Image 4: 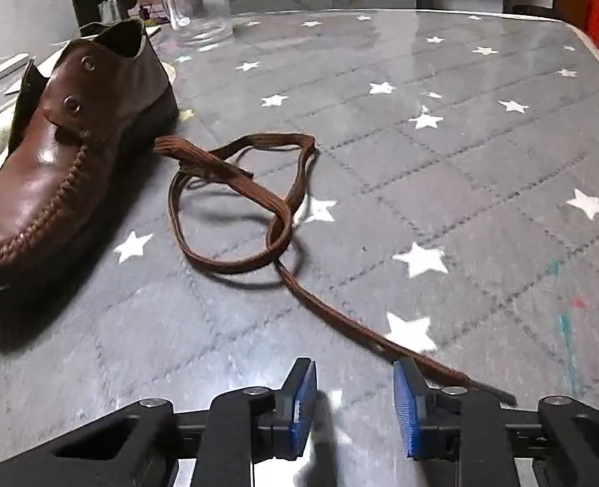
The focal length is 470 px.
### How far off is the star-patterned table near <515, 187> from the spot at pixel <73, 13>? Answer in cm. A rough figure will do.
approx. 297 cm

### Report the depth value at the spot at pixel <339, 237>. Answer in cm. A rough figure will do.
approx. 22 cm

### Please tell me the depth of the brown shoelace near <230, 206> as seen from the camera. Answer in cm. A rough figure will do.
approx. 26 cm

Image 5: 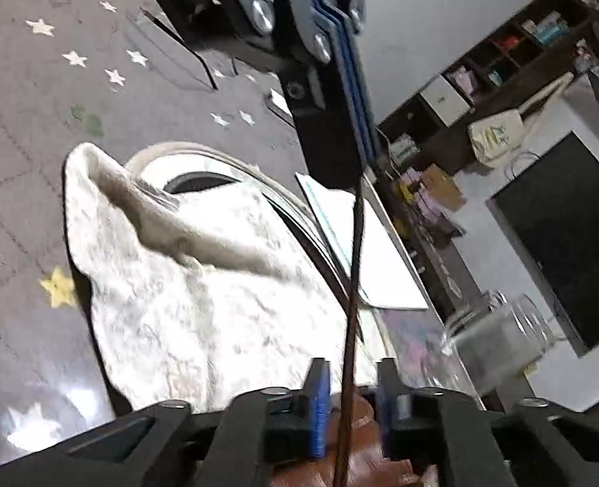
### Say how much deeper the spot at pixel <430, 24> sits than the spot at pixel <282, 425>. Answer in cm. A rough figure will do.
approx. 224 cm

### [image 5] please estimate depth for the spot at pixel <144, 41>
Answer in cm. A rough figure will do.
approx. 49 cm

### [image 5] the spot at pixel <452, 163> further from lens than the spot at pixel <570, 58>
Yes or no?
yes

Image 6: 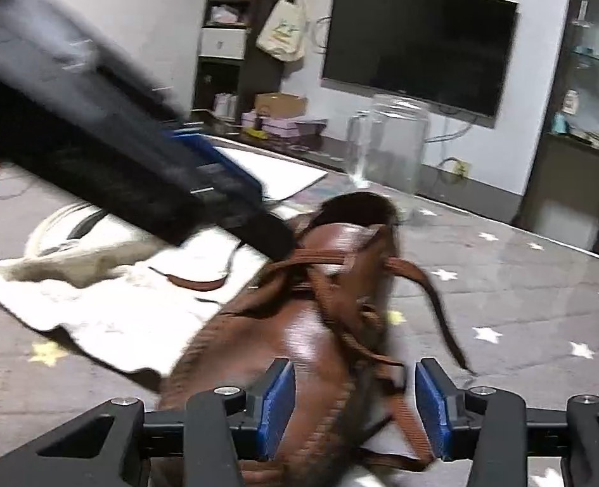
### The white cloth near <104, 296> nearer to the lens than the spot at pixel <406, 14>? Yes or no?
yes

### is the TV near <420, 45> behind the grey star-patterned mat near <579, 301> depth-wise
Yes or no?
yes

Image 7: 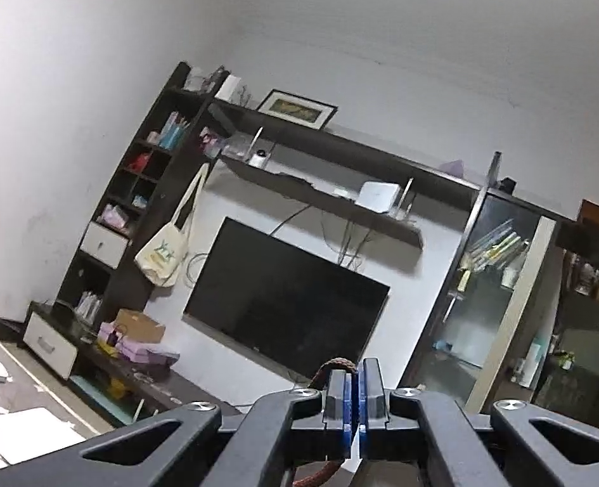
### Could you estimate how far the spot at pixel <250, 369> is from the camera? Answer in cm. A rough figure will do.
approx. 253 cm

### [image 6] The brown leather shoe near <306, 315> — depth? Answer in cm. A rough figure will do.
approx. 23 cm

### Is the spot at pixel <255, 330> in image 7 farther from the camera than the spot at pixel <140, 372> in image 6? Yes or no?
yes

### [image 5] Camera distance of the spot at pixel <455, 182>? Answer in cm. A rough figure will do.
approx. 276 cm

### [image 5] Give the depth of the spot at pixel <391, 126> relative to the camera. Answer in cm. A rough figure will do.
approx. 284 cm

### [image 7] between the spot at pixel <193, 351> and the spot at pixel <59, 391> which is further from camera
the spot at pixel <193, 351>

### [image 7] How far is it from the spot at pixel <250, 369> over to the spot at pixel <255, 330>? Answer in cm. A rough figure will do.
approx. 22 cm

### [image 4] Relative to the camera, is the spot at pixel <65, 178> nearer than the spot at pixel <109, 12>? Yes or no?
yes

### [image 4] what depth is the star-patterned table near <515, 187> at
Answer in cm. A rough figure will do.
approx. 24 cm

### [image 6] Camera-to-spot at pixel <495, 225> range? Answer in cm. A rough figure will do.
approx. 60 cm

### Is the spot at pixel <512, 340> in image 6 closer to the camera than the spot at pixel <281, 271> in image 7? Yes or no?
yes

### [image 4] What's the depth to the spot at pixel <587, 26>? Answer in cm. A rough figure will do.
approx. 167 cm

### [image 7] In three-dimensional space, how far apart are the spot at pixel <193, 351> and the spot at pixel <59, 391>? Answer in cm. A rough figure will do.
approx. 82 cm

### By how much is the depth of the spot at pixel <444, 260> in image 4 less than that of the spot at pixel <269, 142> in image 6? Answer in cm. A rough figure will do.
225 cm

